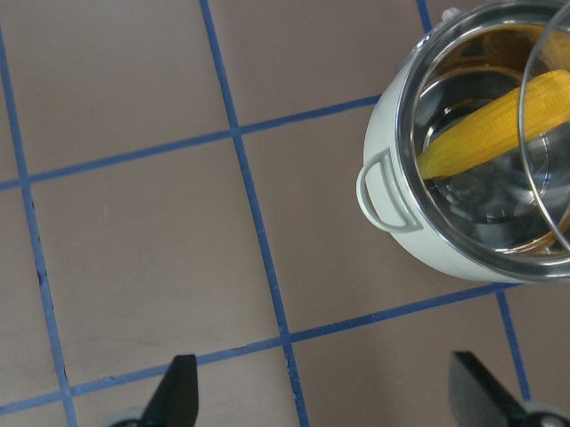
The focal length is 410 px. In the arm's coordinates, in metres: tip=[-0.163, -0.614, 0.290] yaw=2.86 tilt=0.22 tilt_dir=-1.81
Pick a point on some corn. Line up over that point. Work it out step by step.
Corn: at (487, 132)
Spot straight below the gripper: (302, 299)
Error right in the picture: about 0.165 m
Error up in the picture: about 0.152 m
Picture right, in the arm's axes = (cos(yaw), sin(yaw)) = (cos(2.86), sin(2.86)) = (-0.961, 0.278)
Picture up, in the arm's axes = (-sin(yaw), cos(yaw)) = (-0.278, -0.961)
Move = error right * picture right + error up * picture up = 0.165 * (-0.961, 0.278) + 0.152 * (-0.278, -0.961) = (-0.201, -0.100) m
Target = tip + move = (-0.163, -0.614) + (-0.201, -0.100) = (-0.364, -0.714) m
Length of the move = sqrt((-0.201)^2 + (-0.100)^2) = 0.225 m
Lined up before moving (within 0.02 m)? 0.225 >= 0.02, so no
